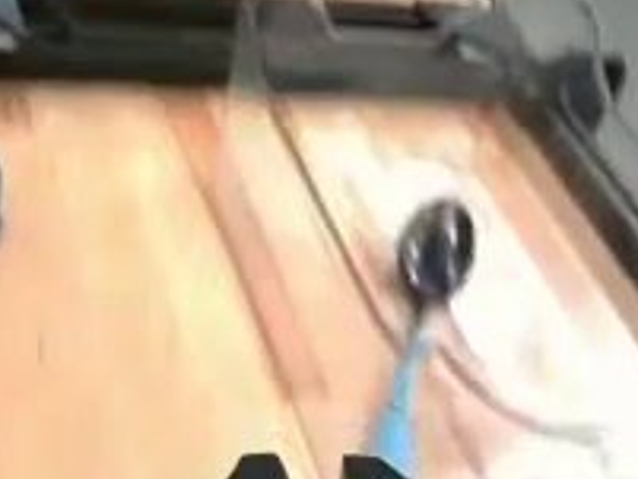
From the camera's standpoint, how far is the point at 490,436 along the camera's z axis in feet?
1.349

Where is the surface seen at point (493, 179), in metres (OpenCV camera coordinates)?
(0.089, -0.030, 0.552)

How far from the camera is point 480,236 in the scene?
51.1 cm

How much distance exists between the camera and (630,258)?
20.64 inches

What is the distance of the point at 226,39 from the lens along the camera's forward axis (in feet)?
1.803

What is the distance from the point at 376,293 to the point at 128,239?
11.0cm

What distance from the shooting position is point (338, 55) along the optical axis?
22.11 inches

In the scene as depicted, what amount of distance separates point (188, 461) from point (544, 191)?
277mm

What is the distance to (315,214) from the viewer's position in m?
0.487

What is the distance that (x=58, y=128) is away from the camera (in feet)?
1.573

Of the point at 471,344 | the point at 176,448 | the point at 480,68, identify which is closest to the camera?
the point at 176,448

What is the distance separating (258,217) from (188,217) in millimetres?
33

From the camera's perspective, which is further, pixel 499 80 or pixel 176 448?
pixel 499 80

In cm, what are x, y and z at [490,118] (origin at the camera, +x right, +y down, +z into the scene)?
(9.5, -6.6, 59.8)

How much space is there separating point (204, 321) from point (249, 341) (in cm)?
1.9

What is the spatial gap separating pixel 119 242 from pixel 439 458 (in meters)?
0.159

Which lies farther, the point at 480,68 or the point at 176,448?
the point at 480,68

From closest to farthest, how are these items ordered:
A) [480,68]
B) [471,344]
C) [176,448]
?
[176,448] → [471,344] → [480,68]

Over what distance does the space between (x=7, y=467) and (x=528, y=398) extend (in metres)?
0.216

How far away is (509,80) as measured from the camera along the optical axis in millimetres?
603

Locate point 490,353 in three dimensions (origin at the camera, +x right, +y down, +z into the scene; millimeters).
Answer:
(73, 50, 449)

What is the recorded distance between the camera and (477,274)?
0.486 m
